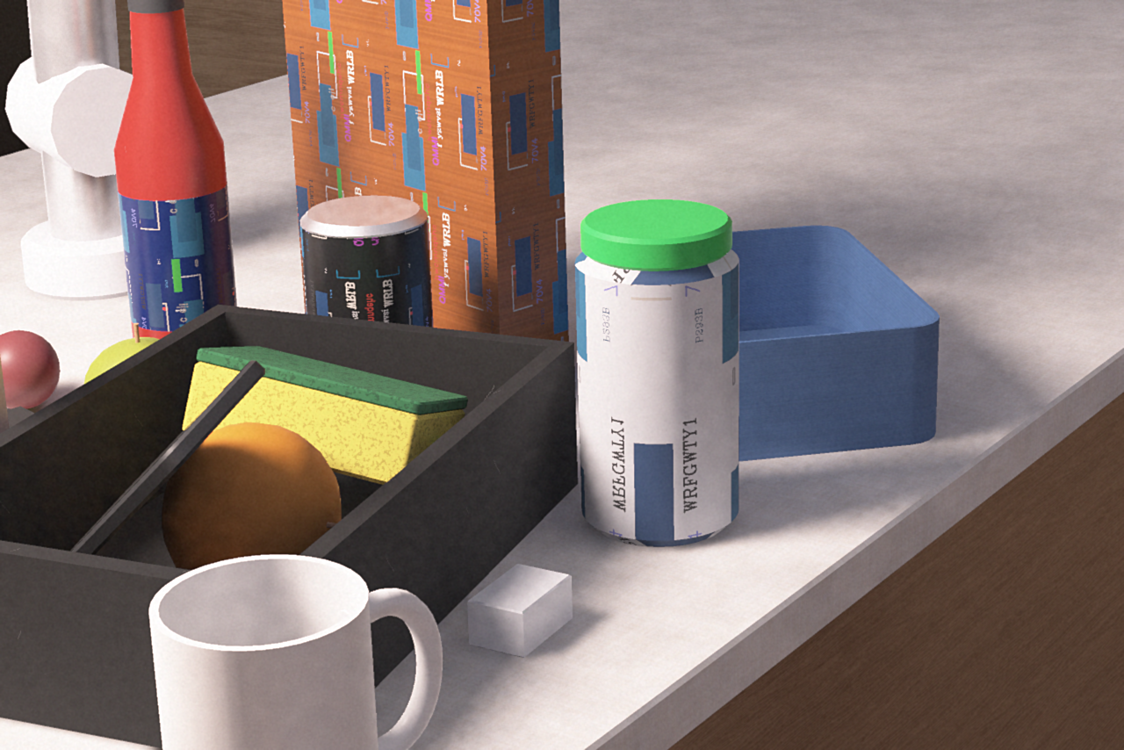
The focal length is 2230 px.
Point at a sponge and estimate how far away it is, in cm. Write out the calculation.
Location: (331, 407)
Endpoints: (191, 384), (433, 442)
Span in the image = sqrt((433 - 191)^2 + (442 - 384)^2) = 249 px
True span: about 11.5 cm
Depth = focal length * true span / span in the image = 2230 * 11.5 / 249 = 103.0 cm
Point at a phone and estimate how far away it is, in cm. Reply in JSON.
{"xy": [170, 459], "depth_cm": 86.4}
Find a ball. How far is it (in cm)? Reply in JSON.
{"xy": [28, 368], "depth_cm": 121.7}
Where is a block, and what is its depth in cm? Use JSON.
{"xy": [520, 610], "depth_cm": 93.6}
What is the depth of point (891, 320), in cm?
122.4
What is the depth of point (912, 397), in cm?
114.6
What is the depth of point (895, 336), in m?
1.133
